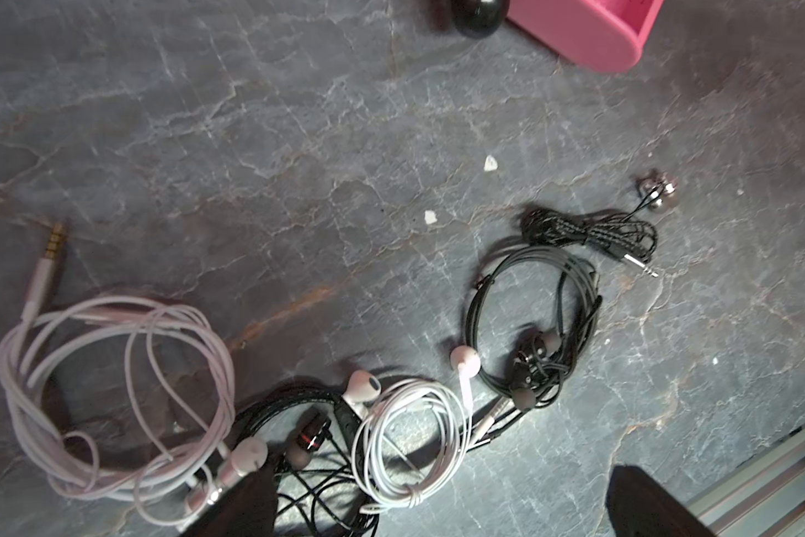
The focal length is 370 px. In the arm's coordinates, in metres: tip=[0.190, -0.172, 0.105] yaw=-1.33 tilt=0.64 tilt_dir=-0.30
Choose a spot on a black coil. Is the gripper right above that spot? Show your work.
Black coil: pixel (533, 320)
Where the gripper would land: (385, 410)
Error right in the picture ~ 0.093 m
Error up in the picture ~ 0.034 m
Picture right, in the arm's axes = (cos(yaw), sin(yaw)) = (cos(-1.33), sin(-1.33)) = (0.238, -0.971)
Picture up, in the arm's axes = (-sin(yaw), cos(yaw)) = (0.971, 0.238)
Move = error right * picture right + error up * picture up = 0.093 * (0.238, -0.971) + 0.034 * (0.971, 0.238) = (0.055, -0.082) m
Target = tip + move = (0.190, -0.172) + (0.055, -0.082) = (0.245, -0.254) m
Length of the move = sqrt(0.055**2 + (-0.082)**2) = 0.099 m
Lined up (within 0.02 m)? 0.099 >= 0.02, so no
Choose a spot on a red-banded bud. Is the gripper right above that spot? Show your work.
Red-banded bud: pixel (313, 435)
Where the gripper would land: (385, 410)
Error right in the picture ~ -0.031 m
Error up in the picture ~ -0.011 m
Picture right, in the arm's axes = (cos(yaw), sin(yaw)) = (cos(-1.33), sin(-1.33)) = (0.238, -0.971)
Picture up, in the arm's axes = (-sin(yaw), cos(yaw)) = (0.971, 0.238)
Move = error right * picture right + error up * picture up = -0.031 * (0.238, -0.971) + (-0.011) * (0.971, 0.238) = (-0.018, 0.027) m
Target = tip + move = (0.190, -0.172) + (-0.018, 0.027) = (0.172, -0.145) m
Length of the move = sqrt((-0.018)**2 + 0.027**2) = 0.032 m
Lined up (within 0.02 m)? 0.032 >= 0.02, so no
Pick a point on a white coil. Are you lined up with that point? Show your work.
White coil: pixel (410, 440)
Where the gripper would land: (385, 410)
Error right in the picture ~ 0.018 m
Error up in the picture ~ -0.022 m
Picture right, in the arm's axes = (cos(yaw), sin(yaw)) = (cos(-1.33), sin(-1.33)) = (0.238, -0.971)
Picture up, in the arm's axes = (-sin(yaw), cos(yaw)) = (0.971, 0.238)
Move = error right * picture right + error up * picture up = 0.018 * (0.238, -0.971) + (-0.022) * (0.971, 0.238) = (-0.017, -0.023) m
Target = tip + move = (0.190, -0.172) + (-0.017, -0.023) = (0.173, -0.195) m
Length of the move = sqrt((-0.017)**2 + (-0.023)**2) = 0.029 m
Lined up (within 0.02 m)? 0.029 >= 0.02, so no
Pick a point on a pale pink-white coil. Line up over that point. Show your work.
Pale pink-white coil: pixel (112, 400)
Where the gripper would land: (385, 410)
Error right in the picture ~ -0.107 m
Error up in the picture ~ 0.008 m
Picture right, in the arm's axes = (cos(yaw), sin(yaw)) = (cos(-1.33), sin(-1.33)) = (0.238, -0.971)
Picture up, in the arm's axes = (-sin(yaw), cos(yaw)) = (0.971, 0.238)
Move = error right * picture right + error up * picture up = -0.107 * (0.238, -0.971) + 0.008 * (0.971, 0.238) = (-0.018, 0.106) m
Target = tip + move = (0.190, -0.172) + (-0.018, 0.106) = (0.172, -0.066) m
Length of the move = sqrt((-0.018)**2 + 0.106**2) = 0.108 m
Lined up to begin with (within 0.02 m)? 0.108 >= 0.02, so no
